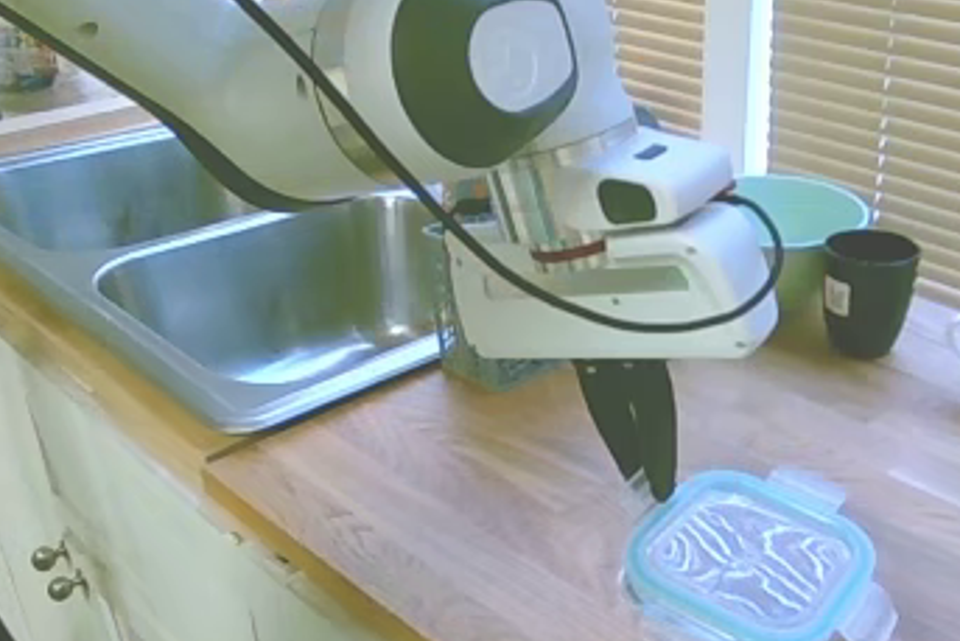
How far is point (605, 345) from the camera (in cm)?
60.8
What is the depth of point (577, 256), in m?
0.575
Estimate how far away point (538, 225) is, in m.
0.558
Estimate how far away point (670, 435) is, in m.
0.648
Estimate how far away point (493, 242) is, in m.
0.617
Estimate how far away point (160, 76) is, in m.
0.470
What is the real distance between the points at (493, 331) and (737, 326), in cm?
17.0
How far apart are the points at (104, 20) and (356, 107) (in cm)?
10.3
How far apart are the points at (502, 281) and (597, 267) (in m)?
0.072
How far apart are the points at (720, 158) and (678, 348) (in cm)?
10.1
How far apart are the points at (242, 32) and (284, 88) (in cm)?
4.5
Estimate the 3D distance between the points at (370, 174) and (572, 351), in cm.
18.5
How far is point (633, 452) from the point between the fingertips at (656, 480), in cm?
2.7
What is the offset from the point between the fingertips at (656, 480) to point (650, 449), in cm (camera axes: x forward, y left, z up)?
-2.6, 0.4, 2.0
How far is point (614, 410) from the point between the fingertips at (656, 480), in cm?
5.6
